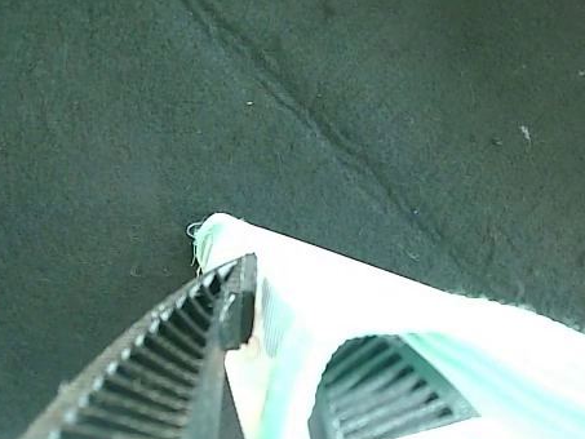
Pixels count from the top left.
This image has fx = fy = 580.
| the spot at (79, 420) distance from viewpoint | 9.0 cm |
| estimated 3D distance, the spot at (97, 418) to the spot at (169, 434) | 1.1 cm |
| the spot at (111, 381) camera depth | 9.7 cm |
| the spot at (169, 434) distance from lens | 8.9 cm |
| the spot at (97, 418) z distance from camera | 9.1 cm |
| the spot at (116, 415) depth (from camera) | 9.2 cm |
